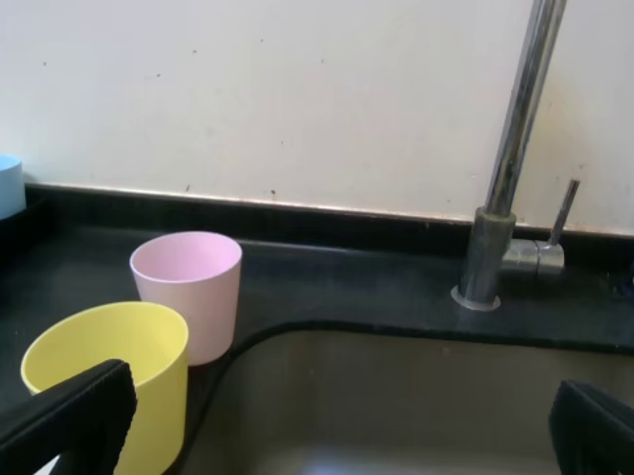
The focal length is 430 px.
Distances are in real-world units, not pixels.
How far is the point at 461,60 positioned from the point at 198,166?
0.30 meters

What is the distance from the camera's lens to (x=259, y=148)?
1.565ft

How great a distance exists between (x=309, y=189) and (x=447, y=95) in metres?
0.18

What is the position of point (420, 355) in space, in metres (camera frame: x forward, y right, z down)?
(0.377, 0.092, 0.105)

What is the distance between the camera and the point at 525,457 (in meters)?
0.30

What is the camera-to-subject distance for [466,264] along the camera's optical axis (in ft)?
1.35

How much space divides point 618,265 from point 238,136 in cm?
46.0

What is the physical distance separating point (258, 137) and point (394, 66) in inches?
6.29

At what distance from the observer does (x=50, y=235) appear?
511mm

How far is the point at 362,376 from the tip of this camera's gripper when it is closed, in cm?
28.6

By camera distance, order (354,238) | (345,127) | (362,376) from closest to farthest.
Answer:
(362,376)
(345,127)
(354,238)

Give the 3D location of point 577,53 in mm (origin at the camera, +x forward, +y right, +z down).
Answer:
(413, 259, -183)

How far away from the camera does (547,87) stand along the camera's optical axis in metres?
0.43

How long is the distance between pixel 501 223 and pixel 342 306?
0.536 ft

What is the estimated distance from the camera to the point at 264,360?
13.62 inches

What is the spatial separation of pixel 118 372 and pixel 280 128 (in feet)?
1.31

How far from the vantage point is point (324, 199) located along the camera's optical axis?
495 millimetres

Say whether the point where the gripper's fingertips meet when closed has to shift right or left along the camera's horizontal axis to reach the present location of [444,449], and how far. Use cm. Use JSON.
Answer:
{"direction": "right", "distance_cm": 8.8}

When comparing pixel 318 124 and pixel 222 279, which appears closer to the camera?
pixel 222 279

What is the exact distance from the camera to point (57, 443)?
7.3cm

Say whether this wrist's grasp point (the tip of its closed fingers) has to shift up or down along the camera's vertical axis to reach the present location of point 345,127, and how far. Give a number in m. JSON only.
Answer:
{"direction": "up", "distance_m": 0.148}

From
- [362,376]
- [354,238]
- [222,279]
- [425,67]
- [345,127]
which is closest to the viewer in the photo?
[222,279]

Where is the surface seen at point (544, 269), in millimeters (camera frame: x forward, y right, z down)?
(400, 218, 31)

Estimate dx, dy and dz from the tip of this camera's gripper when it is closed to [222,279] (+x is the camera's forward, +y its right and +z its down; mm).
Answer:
(202, -71, -3)

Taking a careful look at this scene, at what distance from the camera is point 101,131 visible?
487 mm

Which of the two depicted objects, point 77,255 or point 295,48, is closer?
point 295,48

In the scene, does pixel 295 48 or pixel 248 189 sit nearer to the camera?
pixel 295 48
